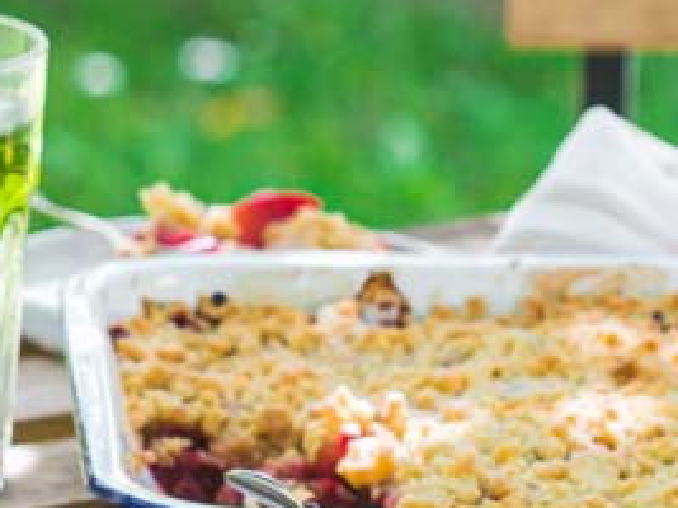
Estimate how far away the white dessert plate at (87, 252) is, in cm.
259.2
